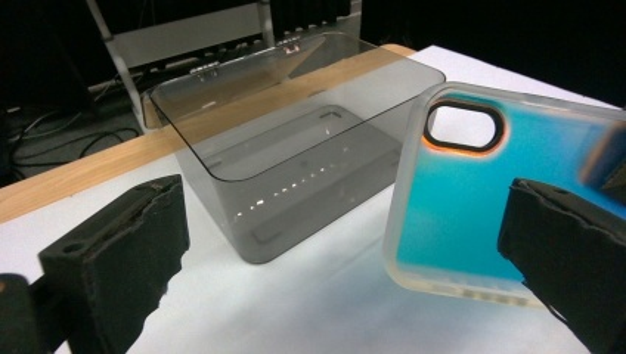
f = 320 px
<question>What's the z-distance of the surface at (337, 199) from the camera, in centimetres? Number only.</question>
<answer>27.8</answer>
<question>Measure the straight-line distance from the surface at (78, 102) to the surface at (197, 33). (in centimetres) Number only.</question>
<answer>61.6</answer>
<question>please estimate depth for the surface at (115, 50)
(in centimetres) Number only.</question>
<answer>136.3</answer>
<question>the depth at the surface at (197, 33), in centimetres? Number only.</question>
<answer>155.7</answer>
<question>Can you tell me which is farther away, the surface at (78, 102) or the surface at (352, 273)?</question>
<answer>surface at (78, 102)</answer>
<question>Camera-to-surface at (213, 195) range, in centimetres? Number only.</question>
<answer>22.7</answer>
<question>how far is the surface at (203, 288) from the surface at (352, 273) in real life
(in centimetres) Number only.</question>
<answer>11.9</answer>
